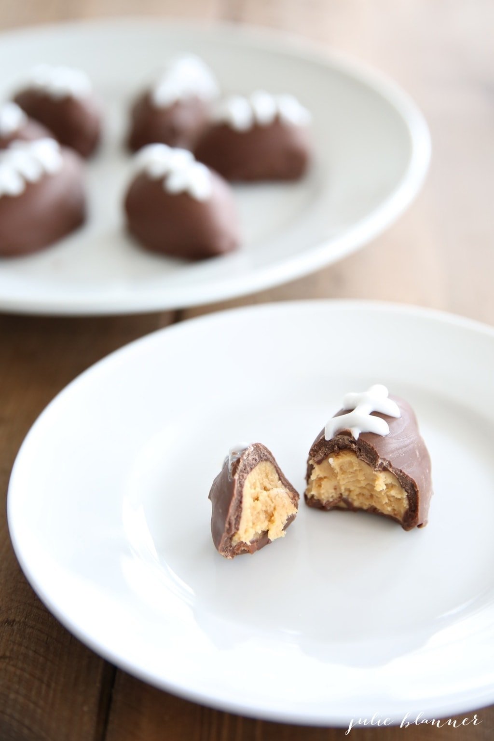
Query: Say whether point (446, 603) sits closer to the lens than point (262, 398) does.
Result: Yes
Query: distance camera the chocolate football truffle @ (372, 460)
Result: 10.8 in
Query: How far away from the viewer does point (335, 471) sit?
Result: 11.0 in
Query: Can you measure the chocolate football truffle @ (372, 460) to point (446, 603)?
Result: 1.5 in
